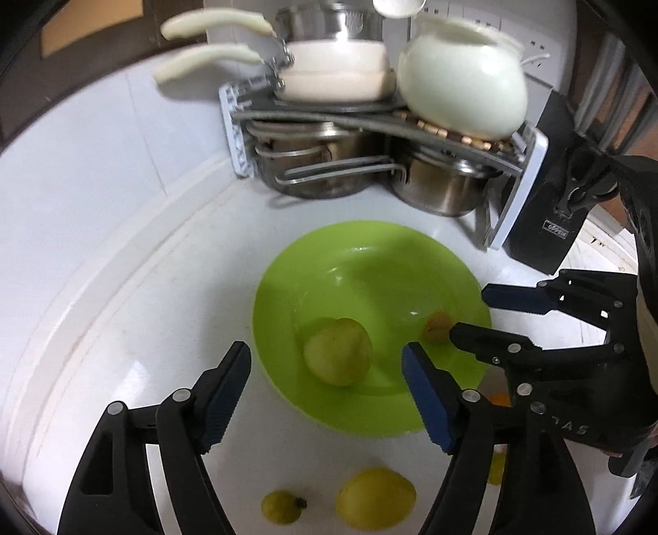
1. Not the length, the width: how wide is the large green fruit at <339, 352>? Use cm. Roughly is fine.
Roughly 5 cm
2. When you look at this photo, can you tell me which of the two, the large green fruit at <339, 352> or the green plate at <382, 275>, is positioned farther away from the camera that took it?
The green plate
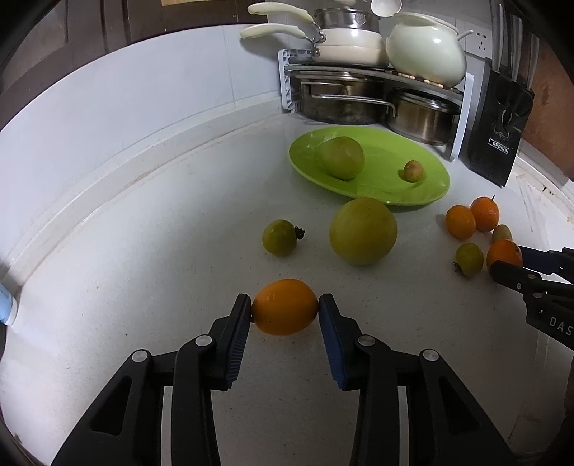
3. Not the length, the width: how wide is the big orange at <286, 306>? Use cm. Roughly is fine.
Roughly 4 cm
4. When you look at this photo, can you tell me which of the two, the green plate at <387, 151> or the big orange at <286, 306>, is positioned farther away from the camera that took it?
The green plate
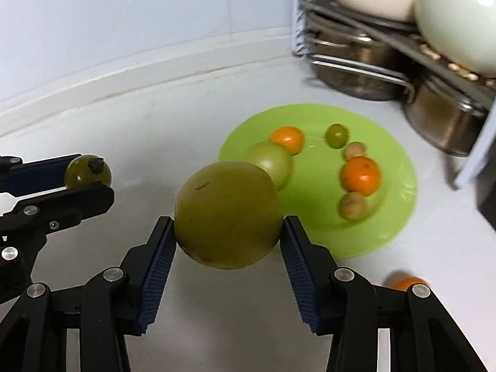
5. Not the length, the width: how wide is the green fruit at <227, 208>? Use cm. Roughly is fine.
Roughly 4 cm
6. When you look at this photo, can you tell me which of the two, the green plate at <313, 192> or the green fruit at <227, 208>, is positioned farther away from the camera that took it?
The green plate
